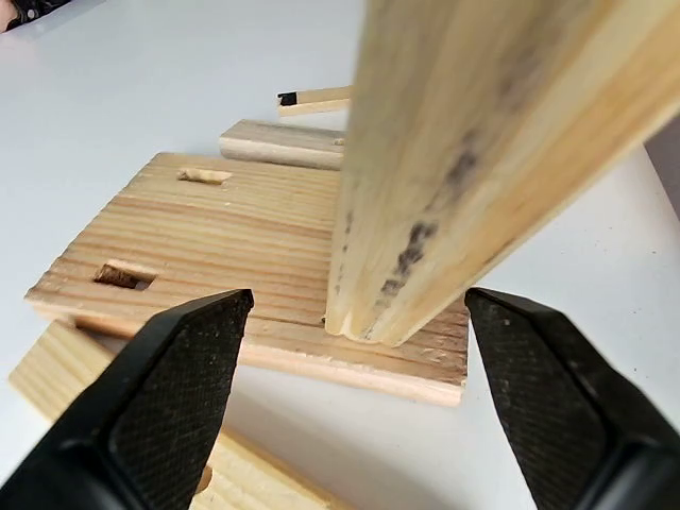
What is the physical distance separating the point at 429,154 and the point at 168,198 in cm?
17.5

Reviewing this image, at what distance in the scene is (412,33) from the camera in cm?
6.1

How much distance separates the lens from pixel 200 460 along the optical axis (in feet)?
0.232

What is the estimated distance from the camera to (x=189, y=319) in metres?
0.070

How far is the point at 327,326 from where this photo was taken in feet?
0.449

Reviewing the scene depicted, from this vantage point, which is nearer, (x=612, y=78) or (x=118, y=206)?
(x=612, y=78)

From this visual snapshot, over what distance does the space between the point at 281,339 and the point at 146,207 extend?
0.121 m

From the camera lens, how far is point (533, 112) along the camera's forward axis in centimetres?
5.8

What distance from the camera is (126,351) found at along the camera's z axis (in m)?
0.061

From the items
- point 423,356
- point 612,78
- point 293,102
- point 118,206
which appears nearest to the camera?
point 612,78

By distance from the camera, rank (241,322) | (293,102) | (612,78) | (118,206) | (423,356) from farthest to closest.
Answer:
(293,102) → (118,206) → (423,356) → (241,322) → (612,78)

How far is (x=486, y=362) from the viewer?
0.286 ft

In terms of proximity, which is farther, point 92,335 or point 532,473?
point 92,335

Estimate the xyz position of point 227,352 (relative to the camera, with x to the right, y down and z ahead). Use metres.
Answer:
(-0.033, 0.021, 0.087)

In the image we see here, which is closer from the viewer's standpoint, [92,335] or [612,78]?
[612,78]

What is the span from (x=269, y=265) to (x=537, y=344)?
12.4cm

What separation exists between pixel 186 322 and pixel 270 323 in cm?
7.5

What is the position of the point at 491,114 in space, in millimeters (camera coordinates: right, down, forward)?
(27, -30, 61)

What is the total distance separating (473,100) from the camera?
0.061 m

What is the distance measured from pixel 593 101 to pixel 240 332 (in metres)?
0.096

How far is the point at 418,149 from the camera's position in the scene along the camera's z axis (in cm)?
7.2

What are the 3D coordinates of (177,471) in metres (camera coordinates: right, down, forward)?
(-0.033, 0.038, 0.062)
